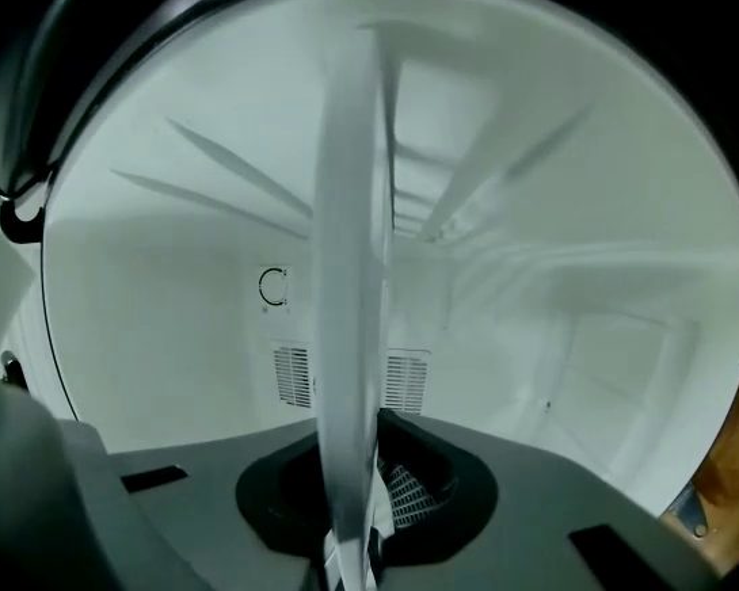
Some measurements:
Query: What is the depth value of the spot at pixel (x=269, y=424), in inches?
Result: Roughly 10 inches.
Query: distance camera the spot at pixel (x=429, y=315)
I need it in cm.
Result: 22 centimeters, roughly.
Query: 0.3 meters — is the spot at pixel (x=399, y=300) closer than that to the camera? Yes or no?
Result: Yes.
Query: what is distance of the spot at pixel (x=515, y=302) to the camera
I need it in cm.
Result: 21 centimeters.
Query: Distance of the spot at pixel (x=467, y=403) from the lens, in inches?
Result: Close to 9 inches.
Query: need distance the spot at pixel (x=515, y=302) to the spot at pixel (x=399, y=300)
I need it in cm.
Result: The distance is about 14 centimeters.
